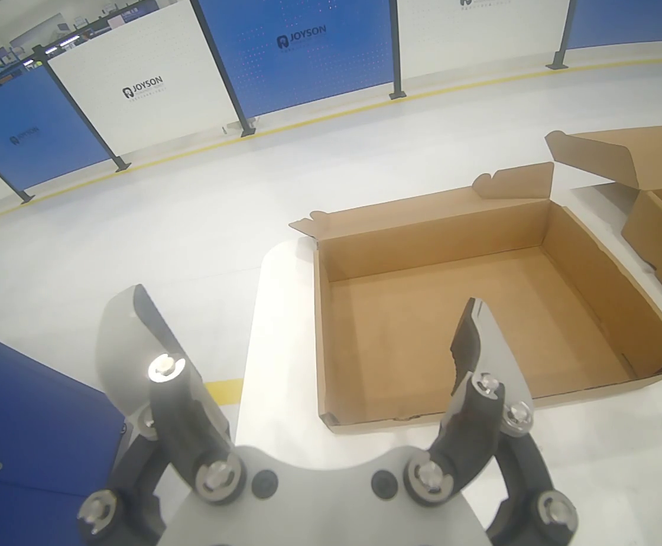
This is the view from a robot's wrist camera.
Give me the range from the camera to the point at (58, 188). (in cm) 324
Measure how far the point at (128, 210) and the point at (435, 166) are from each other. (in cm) 248
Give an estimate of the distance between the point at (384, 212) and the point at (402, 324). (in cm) 24
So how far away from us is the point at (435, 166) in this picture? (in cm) 189
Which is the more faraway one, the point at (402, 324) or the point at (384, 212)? point at (384, 212)
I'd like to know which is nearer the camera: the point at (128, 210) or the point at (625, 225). point at (625, 225)
